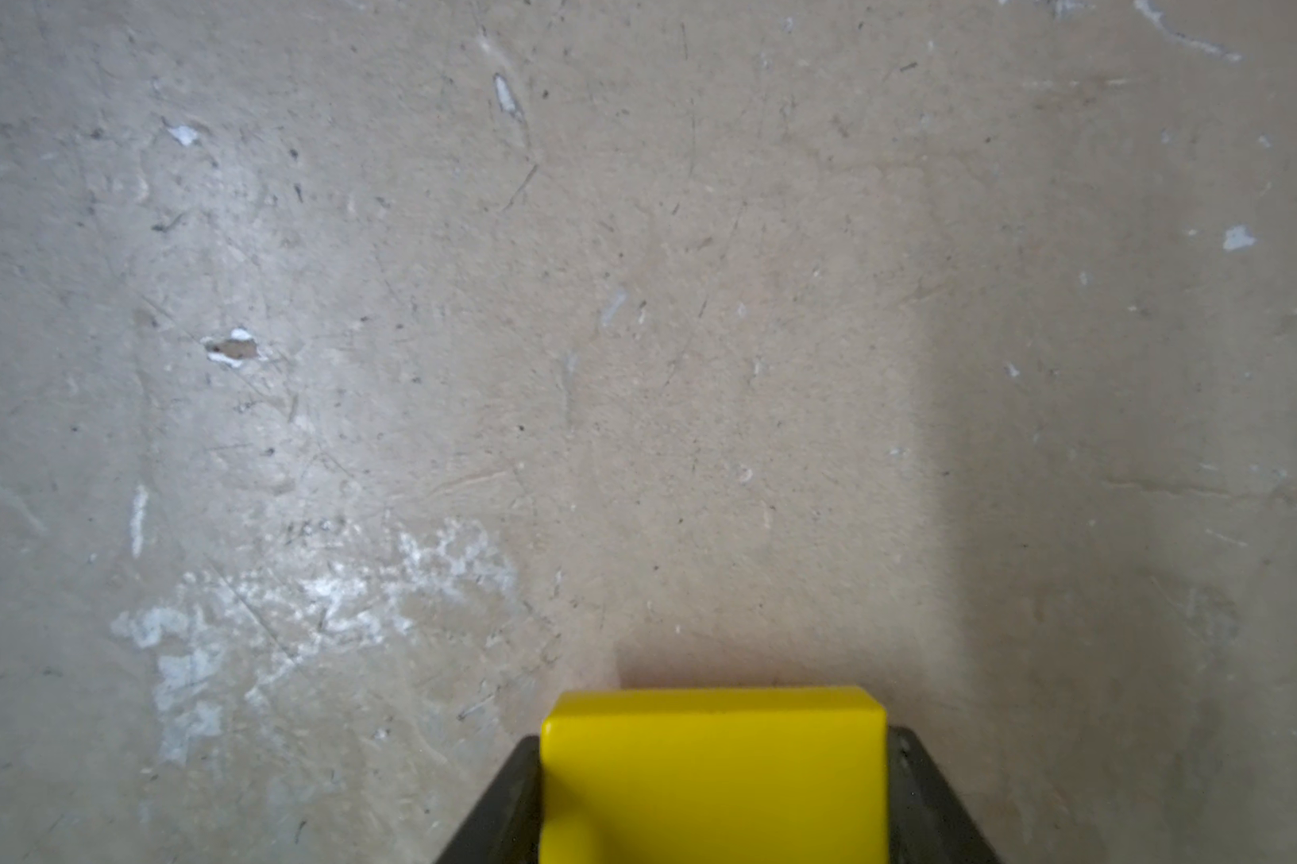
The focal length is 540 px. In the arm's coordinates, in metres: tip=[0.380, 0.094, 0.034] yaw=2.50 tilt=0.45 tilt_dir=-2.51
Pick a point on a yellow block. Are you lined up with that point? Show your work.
Yellow block: at (712, 804)
Spot straight below the gripper: (695, 771)
Gap right in the picture ≈ 0.001 m
Gap up in the picture ≈ 0.000 m
Picture right, in the arm's axes = (cos(yaw), sin(yaw)) = (cos(2.50), sin(2.50)) = (-0.801, 0.598)
Picture up, in the arm's axes = (-sin(yaw), cos(yaw)) = (-0.598, -0.801)
Move = gap right · picture right + gap up · picture up = 0.001 · (-0.801, 0.598) + 0.000 · (-0.598, -0.801) = (-0.001, 0.001) m
New position = tip + move = (0.380, 0.094) + (-0.001, 0.001) = (0.379, 0.095) m
Distance to move = √((-0.001)² + 0.001²) = 0.001 m
Lined up (within 0.02 m)? 0.001 < 0.02, so yes
